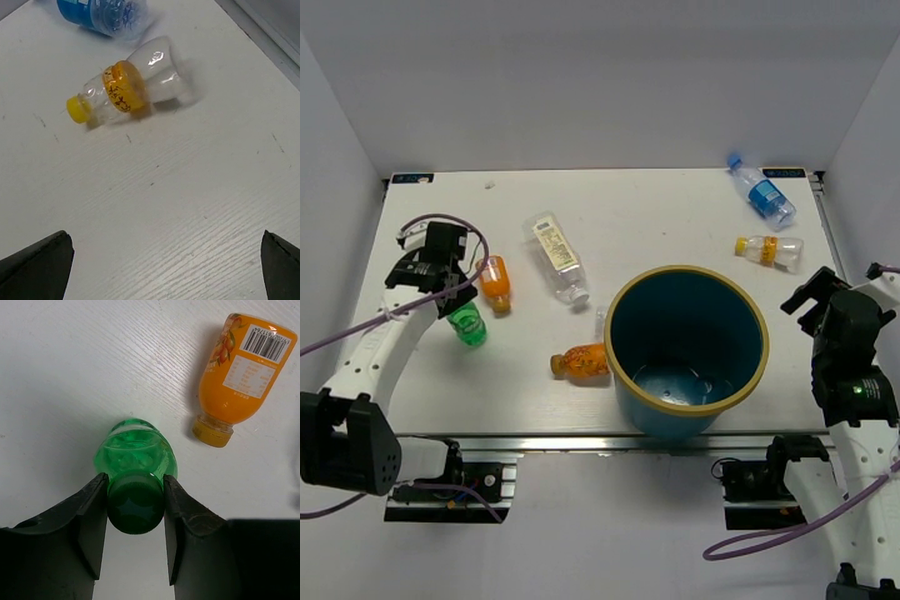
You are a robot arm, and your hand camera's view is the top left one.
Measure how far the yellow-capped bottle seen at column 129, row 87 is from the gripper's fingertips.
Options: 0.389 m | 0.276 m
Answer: 0.276 m
